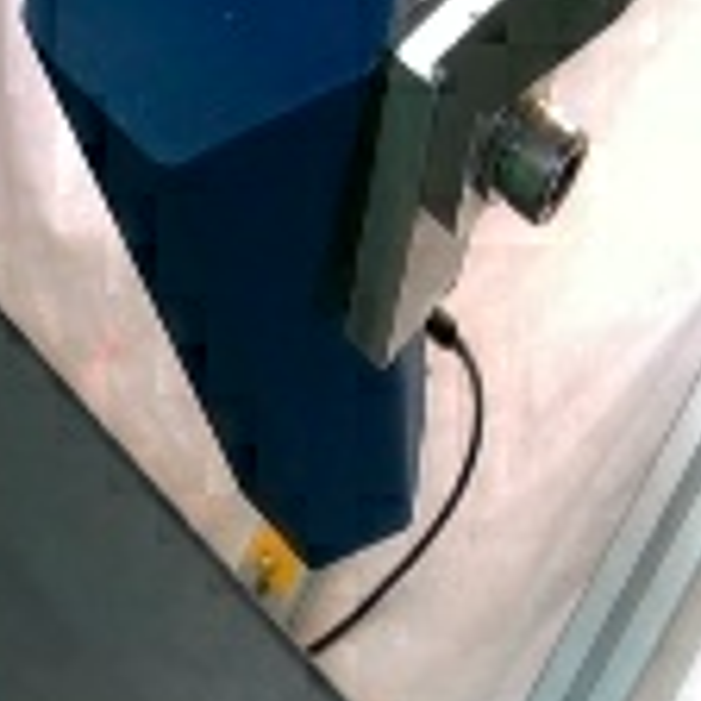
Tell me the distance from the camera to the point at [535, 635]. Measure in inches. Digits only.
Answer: 23
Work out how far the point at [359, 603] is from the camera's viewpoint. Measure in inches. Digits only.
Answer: 24
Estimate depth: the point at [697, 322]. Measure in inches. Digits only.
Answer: 22
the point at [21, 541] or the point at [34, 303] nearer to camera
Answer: point at [21, 541]
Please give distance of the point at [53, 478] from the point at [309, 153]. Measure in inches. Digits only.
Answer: 19
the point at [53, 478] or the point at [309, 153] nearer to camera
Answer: point at [309, 153]
